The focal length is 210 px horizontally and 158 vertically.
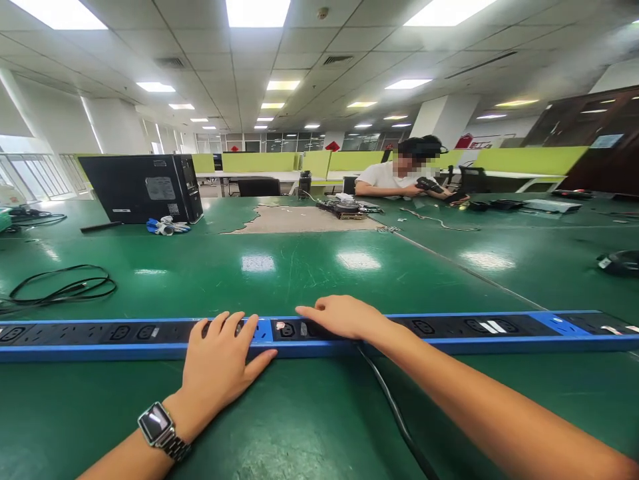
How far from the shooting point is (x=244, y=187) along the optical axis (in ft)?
6.245

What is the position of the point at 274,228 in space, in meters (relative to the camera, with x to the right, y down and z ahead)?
(-0.187, -0.065, 0.870)

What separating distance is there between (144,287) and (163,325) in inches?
8.11

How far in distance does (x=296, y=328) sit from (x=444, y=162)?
564.6cm

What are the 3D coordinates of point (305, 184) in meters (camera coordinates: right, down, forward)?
(-0.103, -0.495, 1.457)

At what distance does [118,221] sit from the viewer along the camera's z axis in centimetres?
75.5

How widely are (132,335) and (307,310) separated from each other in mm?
272

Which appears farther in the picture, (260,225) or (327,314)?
(260,225)

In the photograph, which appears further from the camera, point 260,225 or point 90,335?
point 260,225

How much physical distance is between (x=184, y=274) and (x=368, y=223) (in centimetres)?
81.1

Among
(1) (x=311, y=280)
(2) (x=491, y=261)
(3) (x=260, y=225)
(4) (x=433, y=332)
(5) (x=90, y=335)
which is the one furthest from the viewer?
(3) (x=260, y=225)

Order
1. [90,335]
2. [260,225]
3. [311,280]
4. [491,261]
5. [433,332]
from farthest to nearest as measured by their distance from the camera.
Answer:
[260,225] → [491,261] → [311,280] → [433,332] → [90,335]

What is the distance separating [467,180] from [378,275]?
2.508 m

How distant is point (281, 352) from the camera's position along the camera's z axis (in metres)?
0.298

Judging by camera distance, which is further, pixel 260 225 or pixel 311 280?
pixel 260 225

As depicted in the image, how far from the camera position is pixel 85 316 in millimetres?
283

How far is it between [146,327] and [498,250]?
3.504ft

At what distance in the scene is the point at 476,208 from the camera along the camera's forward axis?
1.512 metres

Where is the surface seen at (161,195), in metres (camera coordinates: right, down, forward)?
(-0.648, -0.254, 0.730)

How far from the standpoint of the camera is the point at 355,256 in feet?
2.290

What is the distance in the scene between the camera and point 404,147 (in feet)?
5.480

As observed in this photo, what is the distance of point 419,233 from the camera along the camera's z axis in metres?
0.985

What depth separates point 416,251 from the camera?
0.794m
